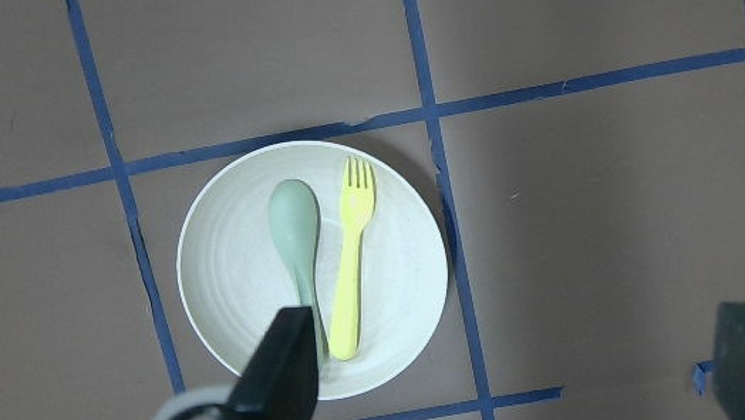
Estimate the left/right move needed to align the gripper with the plate at (232, 275). (Unit: mm) No need to be exact. Tell me briefly.
199 mm to the left to line up with the plate at (232, 275).
how far is the plate at (232, 275) in front of gripper along the direction its pointing
(Unit: mm) No need to be exact. Tell me briefly.
About 330 mm along the axis.
